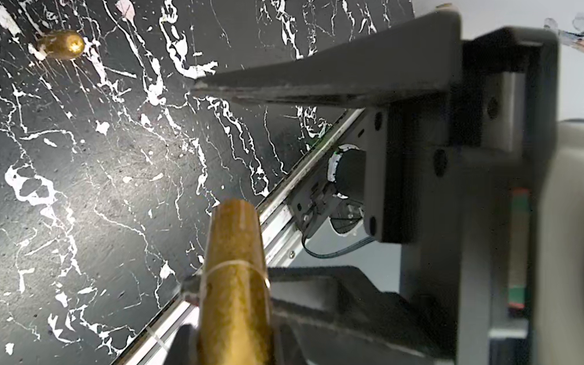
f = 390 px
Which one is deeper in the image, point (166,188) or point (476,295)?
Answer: Point (166,188).
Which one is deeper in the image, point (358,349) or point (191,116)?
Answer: Point (191,116).
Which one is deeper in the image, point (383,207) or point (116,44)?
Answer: Point (116,44).
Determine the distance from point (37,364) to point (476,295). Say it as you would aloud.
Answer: Thirty-six centimetres.
